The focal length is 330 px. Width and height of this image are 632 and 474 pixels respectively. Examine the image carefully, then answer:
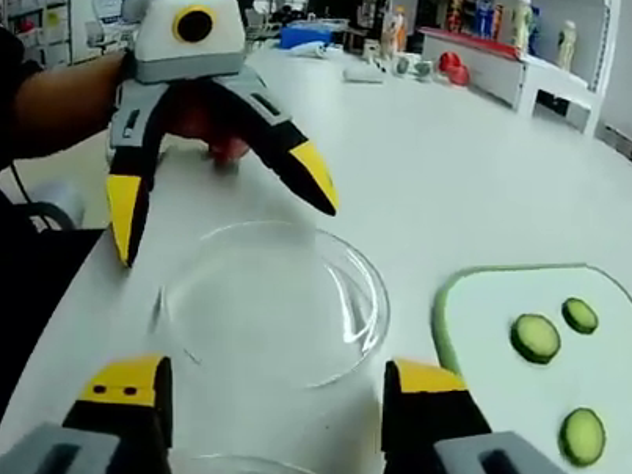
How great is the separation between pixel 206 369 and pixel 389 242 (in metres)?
0.142

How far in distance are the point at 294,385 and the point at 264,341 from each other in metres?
0.026

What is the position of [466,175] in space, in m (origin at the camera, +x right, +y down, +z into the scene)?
(0.165, -0.063, 0.331)

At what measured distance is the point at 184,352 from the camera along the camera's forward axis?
0.444ft

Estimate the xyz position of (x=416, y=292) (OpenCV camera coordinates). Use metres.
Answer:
(0.058, 0.033, 0.185)

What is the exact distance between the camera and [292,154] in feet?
0.651

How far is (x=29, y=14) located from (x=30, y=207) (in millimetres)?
4725

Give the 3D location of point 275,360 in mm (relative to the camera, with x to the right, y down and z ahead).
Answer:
(-17, 56, 141)

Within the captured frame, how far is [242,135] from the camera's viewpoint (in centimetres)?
22.4

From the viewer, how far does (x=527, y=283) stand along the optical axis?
19.1cm

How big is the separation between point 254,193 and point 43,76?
28.1 cm

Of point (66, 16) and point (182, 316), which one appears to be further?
point (66, 16)

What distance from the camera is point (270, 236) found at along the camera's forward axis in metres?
0.211

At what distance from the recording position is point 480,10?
827 mm

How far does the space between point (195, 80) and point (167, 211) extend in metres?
0.096

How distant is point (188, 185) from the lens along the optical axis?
0.809 feet

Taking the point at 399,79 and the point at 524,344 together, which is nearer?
the point at 524,344

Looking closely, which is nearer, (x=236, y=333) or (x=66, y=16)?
(x=236, y=333)

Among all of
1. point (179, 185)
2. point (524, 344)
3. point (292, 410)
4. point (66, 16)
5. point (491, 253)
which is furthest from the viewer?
point (66, 16)

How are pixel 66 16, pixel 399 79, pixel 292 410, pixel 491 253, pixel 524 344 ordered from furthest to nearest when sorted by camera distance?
1. pixel 66 16
2. pixel 399 79
3. pixel 491 253
4. pixel 524 344
5. pixel 292 410

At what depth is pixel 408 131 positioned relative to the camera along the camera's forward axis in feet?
1.385

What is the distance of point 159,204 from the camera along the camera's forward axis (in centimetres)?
22.1

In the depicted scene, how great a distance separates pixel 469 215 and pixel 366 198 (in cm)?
9.2
